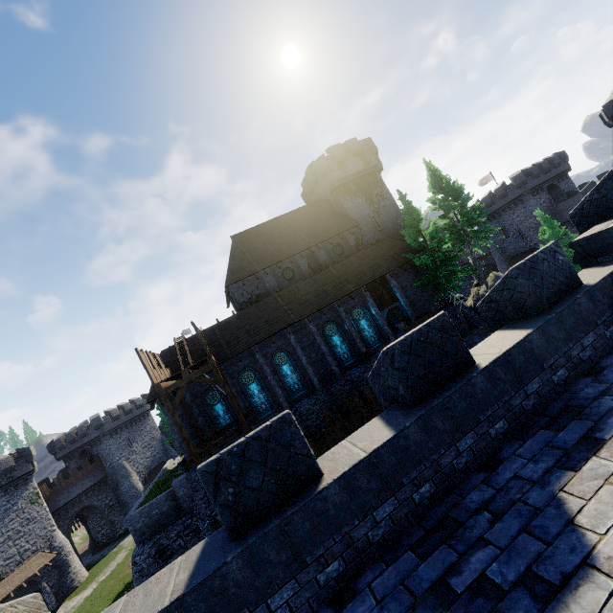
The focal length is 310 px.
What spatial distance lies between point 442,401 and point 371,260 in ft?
86.2

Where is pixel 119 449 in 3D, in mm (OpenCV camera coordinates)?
(-29363, 22454, 48062)

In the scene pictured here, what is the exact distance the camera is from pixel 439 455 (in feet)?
13.9

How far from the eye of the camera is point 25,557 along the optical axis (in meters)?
33.2

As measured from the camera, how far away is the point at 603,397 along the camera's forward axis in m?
4.31

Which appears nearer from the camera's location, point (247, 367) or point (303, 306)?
point (247, 367)

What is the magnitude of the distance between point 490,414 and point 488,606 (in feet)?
7.93

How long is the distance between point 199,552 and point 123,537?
54968 mm

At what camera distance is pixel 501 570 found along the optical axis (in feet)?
9.45

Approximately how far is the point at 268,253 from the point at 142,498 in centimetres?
2262

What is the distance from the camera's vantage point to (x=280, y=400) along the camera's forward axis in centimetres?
2422

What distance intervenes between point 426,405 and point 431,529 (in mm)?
1486

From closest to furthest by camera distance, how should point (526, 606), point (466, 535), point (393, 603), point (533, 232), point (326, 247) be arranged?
point (526, 606)
point (393, 603)
point (466, 535)
point (326, 247)
point (533, 232)

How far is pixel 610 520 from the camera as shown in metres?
2.79

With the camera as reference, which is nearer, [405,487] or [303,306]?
[405,487]

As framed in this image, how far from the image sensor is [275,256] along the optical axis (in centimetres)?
2998

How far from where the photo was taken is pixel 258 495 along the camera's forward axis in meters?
3.88

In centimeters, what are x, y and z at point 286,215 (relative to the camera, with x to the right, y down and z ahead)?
(-220, -1025, 3434)

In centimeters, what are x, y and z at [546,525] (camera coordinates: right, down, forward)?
(239, 218, 305)

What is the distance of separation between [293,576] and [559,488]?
3.14 metres

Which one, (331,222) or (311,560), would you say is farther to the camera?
(331,222)

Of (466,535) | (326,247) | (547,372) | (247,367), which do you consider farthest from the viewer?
(326,247)

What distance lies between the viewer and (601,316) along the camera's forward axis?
5.41m
